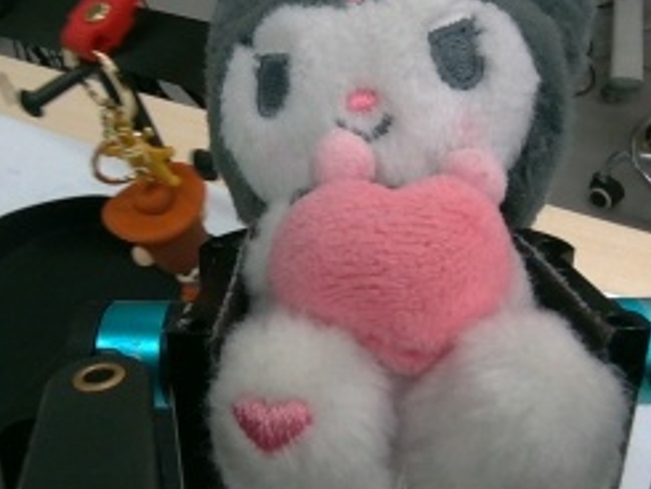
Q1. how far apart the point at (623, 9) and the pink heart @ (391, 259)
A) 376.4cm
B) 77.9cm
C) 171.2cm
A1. C

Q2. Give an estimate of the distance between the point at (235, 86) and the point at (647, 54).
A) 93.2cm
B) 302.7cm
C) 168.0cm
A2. C

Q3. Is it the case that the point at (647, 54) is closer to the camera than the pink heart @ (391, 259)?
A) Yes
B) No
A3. B

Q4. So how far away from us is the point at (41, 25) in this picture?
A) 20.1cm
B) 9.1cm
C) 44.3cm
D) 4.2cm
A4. A

